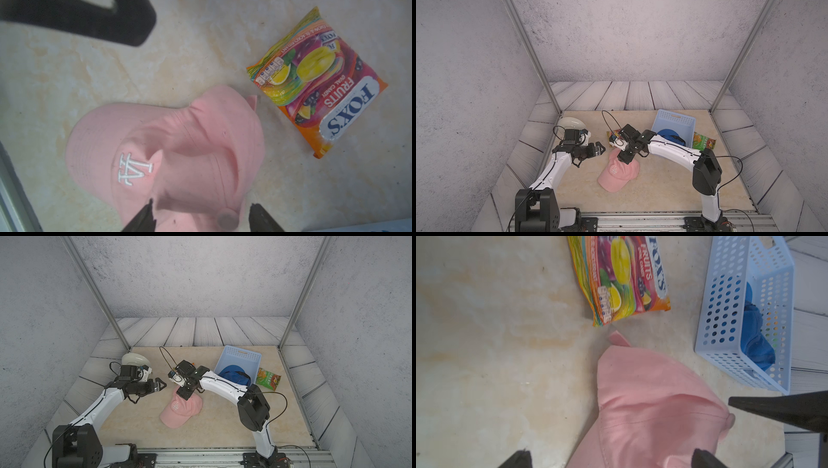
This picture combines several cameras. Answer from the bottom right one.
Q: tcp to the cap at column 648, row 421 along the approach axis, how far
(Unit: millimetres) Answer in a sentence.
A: The remaining forward travel before the fingers are even with the cap at column 648, row 421 is 77 millimetres.
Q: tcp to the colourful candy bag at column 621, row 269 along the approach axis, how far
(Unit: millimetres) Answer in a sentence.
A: The remaining forward travel before the fingers are even with the colourful candy bag at column 621, row 269 is 181 millimetres.
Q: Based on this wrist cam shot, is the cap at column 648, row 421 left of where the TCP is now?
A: no
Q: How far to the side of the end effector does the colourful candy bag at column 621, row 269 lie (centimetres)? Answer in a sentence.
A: Measured left/right from the fingertips, the colourful candy bag at column 621, row 269 sits 2.0 centimetres to the right.
